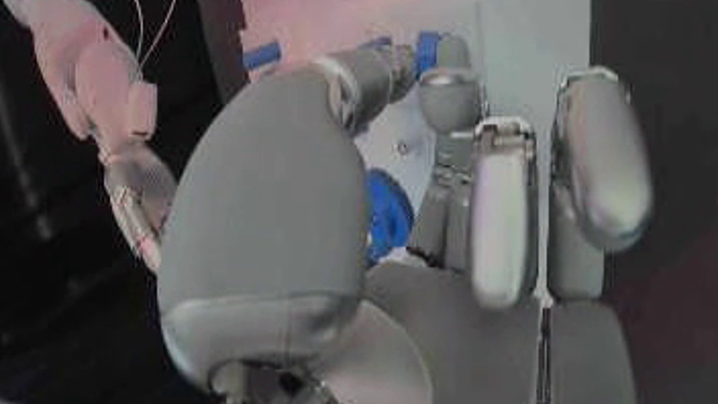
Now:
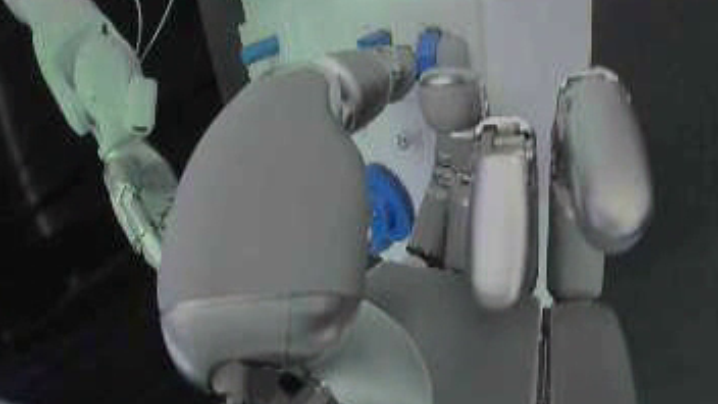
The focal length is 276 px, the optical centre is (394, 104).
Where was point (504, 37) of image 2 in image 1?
[504, 44]
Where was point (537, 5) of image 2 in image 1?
[536, 11]
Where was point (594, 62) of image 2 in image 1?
[593, 63]
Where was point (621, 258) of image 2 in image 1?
[621, 256]
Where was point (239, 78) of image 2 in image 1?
[239, 79]
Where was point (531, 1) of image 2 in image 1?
[530, 7]
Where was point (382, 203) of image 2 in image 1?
[382, 206]
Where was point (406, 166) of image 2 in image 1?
[407, 169]
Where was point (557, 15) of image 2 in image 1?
[556, 21]
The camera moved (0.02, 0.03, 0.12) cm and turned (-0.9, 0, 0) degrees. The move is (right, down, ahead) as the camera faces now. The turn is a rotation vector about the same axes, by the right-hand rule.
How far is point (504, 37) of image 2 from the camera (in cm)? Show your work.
In image 1: (504, 44)
Lens distortion: too large to triangulate
Depth ≈ 12.5 cm
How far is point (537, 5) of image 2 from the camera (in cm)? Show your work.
In image 1: (536, 11)
Lens distortion: too large to triangulate
Depth ≈ 11.0 cm
